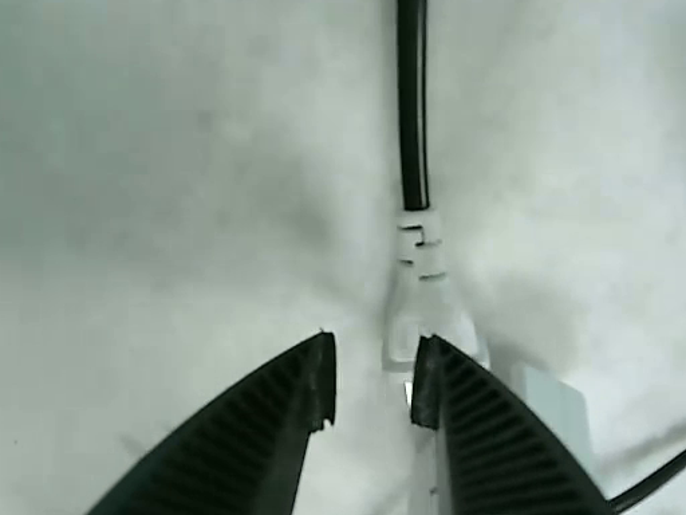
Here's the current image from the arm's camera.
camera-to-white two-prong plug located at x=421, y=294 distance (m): 0.135
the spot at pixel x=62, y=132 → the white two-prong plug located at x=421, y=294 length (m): 0.082
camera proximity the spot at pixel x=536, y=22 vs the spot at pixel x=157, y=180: spot at pixel x=536, y=22
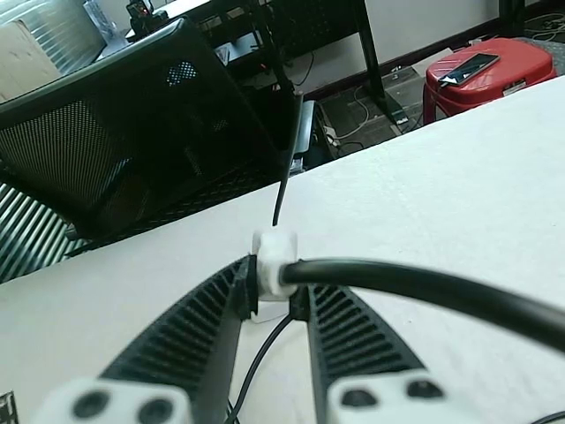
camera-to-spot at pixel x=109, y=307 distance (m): 0.417
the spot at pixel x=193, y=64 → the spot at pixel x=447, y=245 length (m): 0.476
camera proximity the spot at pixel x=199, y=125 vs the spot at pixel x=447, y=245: spot at pixel x=447, y=245
